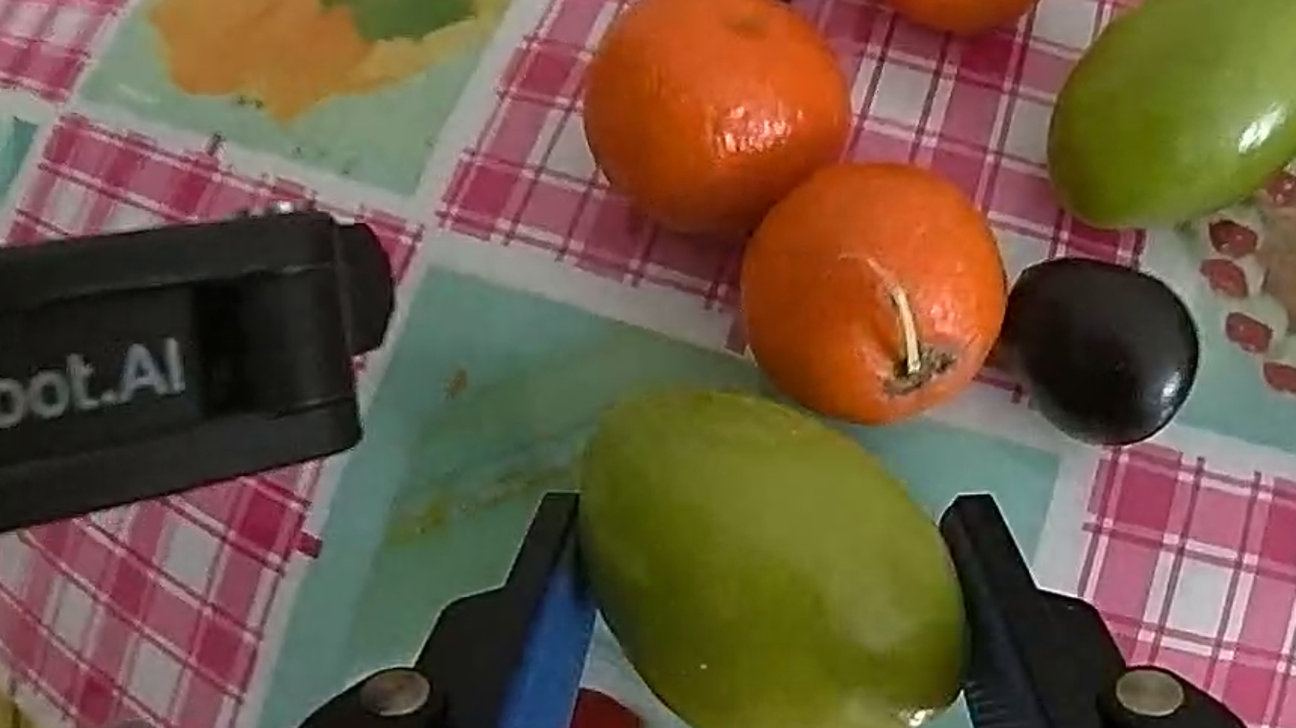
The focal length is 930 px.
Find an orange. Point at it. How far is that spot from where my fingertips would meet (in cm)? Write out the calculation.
Where the fingertips would meet: at (767, 538), depth ≈ 12.9 cm
Orange: at (709, 100), depth ≈ 12.9 cm
Ahead = object depth - fingertip depth = 12.9 - 12.9 = 0.0 cm
Right of the fingertips ≈ -0.8 cm
Down from the fingertips ≈ -6.2 cm
Distance = √(ahead² + right² + down²) = √(0.0² + (-0.8)² + (-6.2)²) = 6.3 cm
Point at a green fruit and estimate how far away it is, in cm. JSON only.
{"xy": [767, 576], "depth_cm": 9.3}
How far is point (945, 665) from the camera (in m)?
0.093
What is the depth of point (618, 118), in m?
0.134
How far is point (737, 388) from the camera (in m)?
0.148
